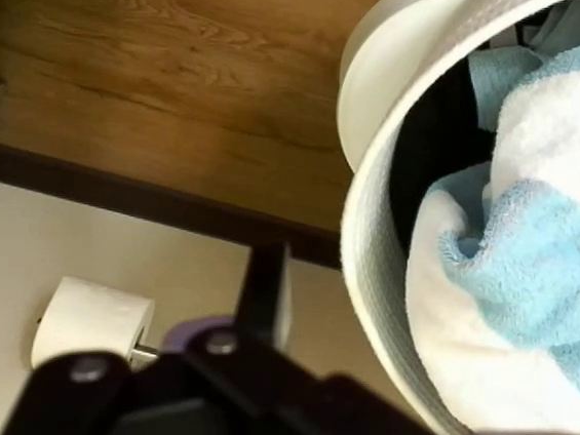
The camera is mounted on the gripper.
Depth of the spot at pixel (578, 432) from the viewer? A rough figure will do. Answer in a sentence. -> That's 17 in.
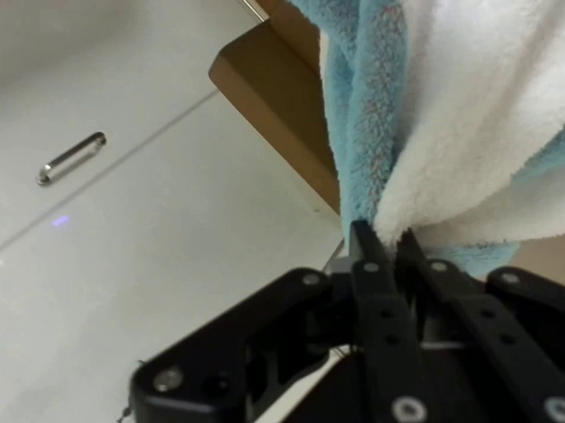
Depth of the spot at pixel (431, 209) from the viewer? A rough figure will do. Answer in a sentence. -> That's 6 in.
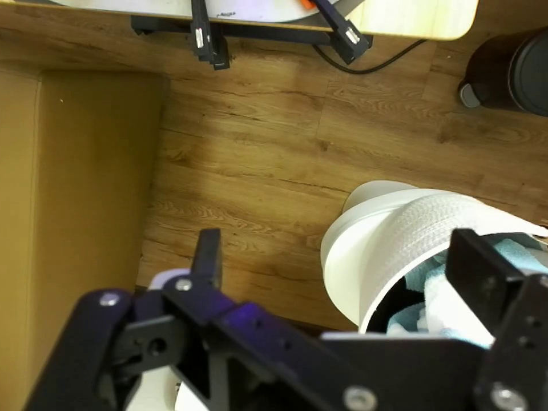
Depth of the basket at (422, 234) from the viewer? A rough figure will do. Answer in a sentence. -> That's 25 in.
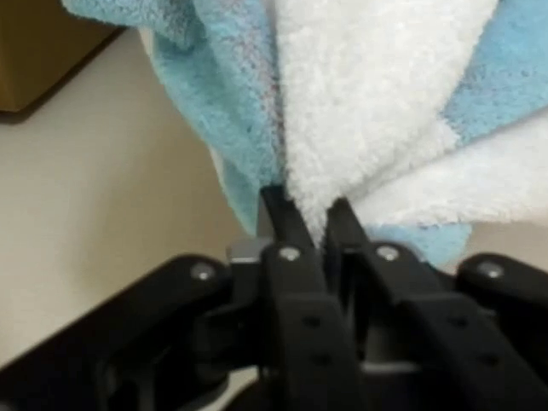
Depth of the cloth at (378, 20) from the viewer? A rough figure will do. Answer in a sentence. -> That's 6 in.
